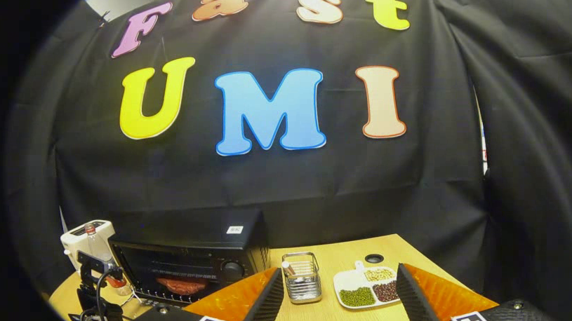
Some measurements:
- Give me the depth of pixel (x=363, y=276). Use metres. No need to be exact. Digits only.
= 0.41
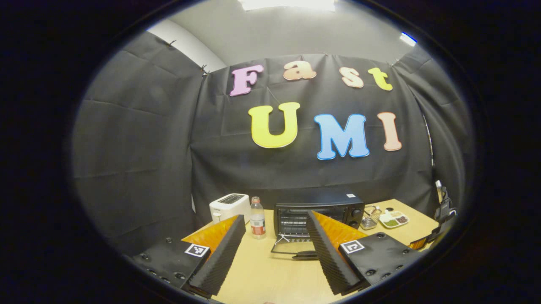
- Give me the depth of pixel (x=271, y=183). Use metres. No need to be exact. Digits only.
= 0.85
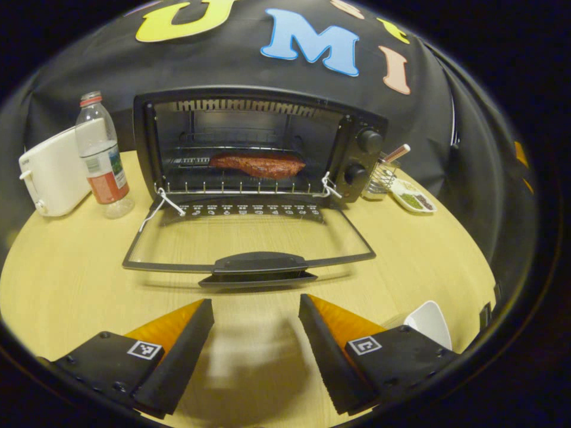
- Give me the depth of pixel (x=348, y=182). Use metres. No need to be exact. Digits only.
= 0.30
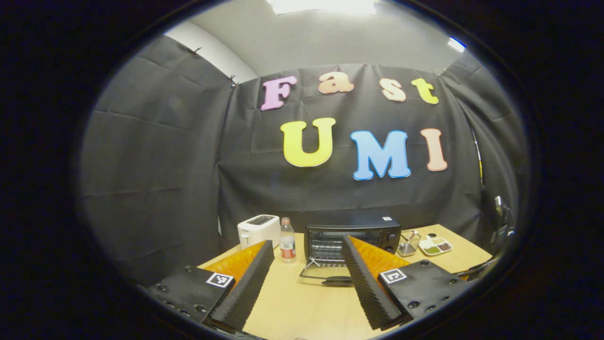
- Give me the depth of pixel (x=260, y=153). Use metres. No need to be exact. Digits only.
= 0.98
